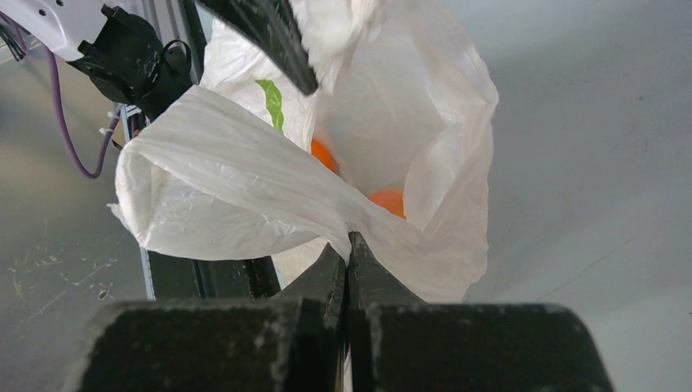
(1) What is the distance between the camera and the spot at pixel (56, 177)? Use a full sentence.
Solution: The spot at pixel (56, 177) appears at a camera distance of 51.0 centimeters.
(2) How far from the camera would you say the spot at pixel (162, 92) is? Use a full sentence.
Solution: From the lens, the spot at pixel (162, 92) is about 44.7 centimeters away.
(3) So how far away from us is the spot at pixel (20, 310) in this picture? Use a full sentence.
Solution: The spot at pixel (20, 310) is at a depth of 44.9 centimeters.
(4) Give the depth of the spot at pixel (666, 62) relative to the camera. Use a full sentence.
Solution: The picture puts the spot at pixel (666, 62) at a depth of 39.6 centimeters.
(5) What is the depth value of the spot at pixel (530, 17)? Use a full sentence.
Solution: Seen from the camera, the spot at pixel (530, 17) lies at a depth of 44.7 centimeters.
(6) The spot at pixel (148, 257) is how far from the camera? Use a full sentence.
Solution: The depth of the spot at pixel (148, 257) is 43.8 centimeters.
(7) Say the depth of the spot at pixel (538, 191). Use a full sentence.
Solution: The range from the camera to the spot at pixel (538, 191) is 37.9 centimeters.
